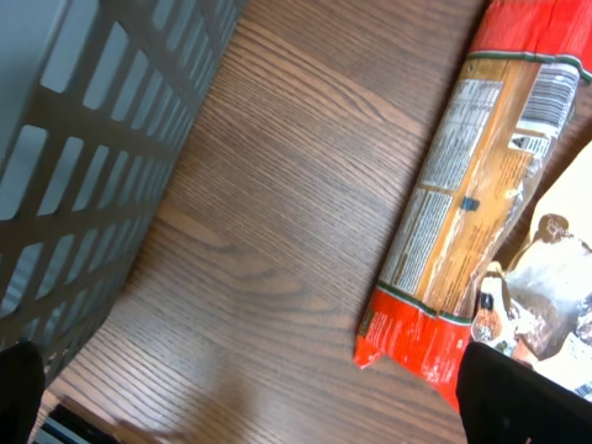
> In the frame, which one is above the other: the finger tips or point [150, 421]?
the finger tips
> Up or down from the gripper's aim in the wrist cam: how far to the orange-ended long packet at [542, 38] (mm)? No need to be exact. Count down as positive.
-67
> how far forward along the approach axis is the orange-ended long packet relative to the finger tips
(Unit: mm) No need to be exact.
210
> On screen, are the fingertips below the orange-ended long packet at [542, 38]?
yes
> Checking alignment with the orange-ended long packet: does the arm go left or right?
right
